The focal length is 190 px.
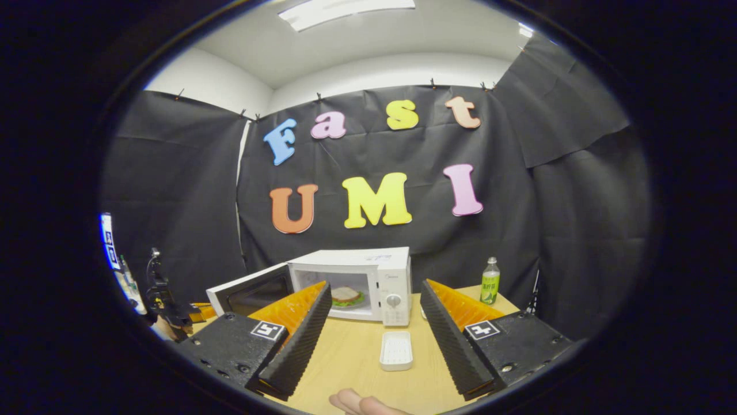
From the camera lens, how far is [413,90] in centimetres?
93.9

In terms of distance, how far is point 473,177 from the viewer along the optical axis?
2.679ft

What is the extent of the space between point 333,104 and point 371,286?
4.025ft

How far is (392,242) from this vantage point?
0.90 meters

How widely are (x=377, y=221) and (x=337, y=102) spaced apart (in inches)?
36.92

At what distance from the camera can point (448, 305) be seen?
10.1cm

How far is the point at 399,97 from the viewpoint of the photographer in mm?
964

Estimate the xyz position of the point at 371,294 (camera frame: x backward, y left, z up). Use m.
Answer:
(-0.514, -0.003, -0.289)

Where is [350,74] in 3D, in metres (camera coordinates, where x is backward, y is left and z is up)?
(-1.367, 0.201, 1.563)

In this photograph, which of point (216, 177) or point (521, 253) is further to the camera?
point (216, 177)

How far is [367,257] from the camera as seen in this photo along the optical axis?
0.64 meters

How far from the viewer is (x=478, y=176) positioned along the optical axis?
31.70 inches

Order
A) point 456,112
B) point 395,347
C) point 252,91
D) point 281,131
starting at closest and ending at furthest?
1. point 395,347
2. point 456,112
3. point 281,131
4. point 252,91

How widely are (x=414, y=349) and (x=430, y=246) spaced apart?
0.56m

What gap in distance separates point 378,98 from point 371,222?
891 mm

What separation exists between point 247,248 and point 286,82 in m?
2.17

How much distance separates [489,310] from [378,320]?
539 millimetres

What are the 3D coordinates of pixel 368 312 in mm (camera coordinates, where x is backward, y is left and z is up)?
(-537, 7, -385)

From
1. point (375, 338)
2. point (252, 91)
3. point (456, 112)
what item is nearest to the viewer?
point (375, 338)

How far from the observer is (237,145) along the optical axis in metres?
1.00

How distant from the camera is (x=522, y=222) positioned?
28.06 inches

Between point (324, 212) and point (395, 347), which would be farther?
point (324, 212)
